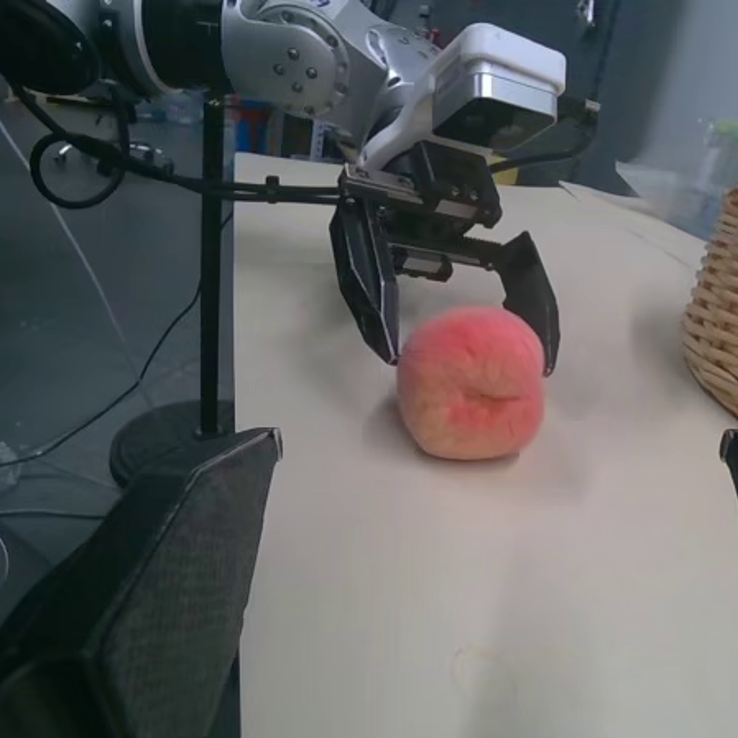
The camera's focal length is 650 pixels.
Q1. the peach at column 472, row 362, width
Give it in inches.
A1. Around 2.1 in, I'd say.

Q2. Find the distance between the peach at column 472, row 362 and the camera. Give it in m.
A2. Depth: 0.240 m.

